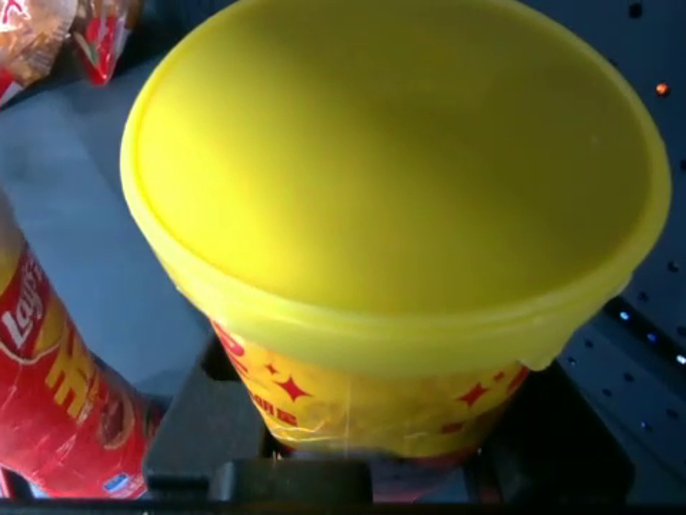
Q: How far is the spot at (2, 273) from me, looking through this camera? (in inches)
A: Around 4.8 in.
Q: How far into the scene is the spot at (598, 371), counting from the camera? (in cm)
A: Around 28.4 cm.
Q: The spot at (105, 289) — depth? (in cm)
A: Around 32.3 cm.
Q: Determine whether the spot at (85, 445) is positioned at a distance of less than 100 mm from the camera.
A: No.
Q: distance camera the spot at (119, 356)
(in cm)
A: Around 29.4 cm.
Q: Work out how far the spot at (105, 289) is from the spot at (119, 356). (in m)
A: Around 0.056 m.
